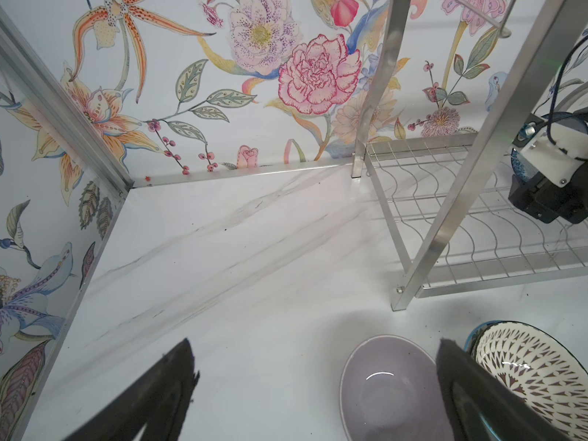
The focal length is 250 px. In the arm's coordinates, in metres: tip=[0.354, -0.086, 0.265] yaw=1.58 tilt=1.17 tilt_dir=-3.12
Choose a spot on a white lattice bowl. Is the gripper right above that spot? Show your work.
White lattice bowl: pixel (523, 357)
Spot straight below the gripper: (317, 412)
Offset right in the picture ≈ 0.244 m
Offset up in the picture ≈ 0.045 m
Picture right, in the arm's axes = (cos(yaw), sin(yaw)) = (cos(1.58), sin(1.58)) = (-0.009, 1.000)
Picture up, in the arm's axes = (-sin(yaw), cos(yaw)) = (-1.000, -0.009)
Move = offset right × picture right + offset up × picture up = 0.244 × (-0.009, 1.000) + 0.045 × (-1.000, -0.009) = (-0.047, 0.244) m
Target = tip + move = (0.354, -0.086) + (-0.047, 0.244) = (0.307, 0.158) m
Distance to move = √((-0.047)² + 0.244²) = 0.248 m
Lined up (within 0.02 m)? 0.248 ≥ 0.02, so no
